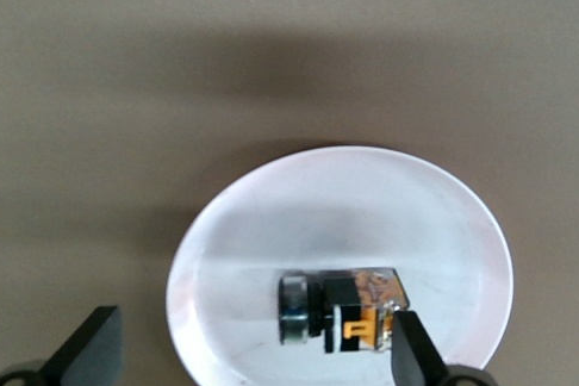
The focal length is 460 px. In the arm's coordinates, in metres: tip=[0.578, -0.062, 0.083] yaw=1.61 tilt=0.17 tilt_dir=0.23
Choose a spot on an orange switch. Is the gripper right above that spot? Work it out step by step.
Orange switch: at (342, 312)
Where the gripper would land: (263, 219)
Offset right in the picture ≈ 0.039 m
Offset up in the picture ≈ -0.038 m
Picture right, in the arm's axes = (cos(yaw), sin(yaw)) = (cos(1.61), sin(1.61)) = (-0.039, 0.999)
Picture up, in the arm's axes = (-sin(yaw), cos(yaw)) = (-0.999, -0.039)
Move = offset right · picture right + offset up · picture up = 0.039 · (-0.039, 0.999) + (-0.038) · (-0.999, -0.039) = (0.036, 0.040) m
Target = tip + move = (0.578, -0.062) + (0.036, 0.040) = (0.614, -0.022) m
Length of the move = √(0.036² + 0.040²) = 0.054 m
Lined up (within 0.02 m)? 0.054 ≥ 0.02, so no
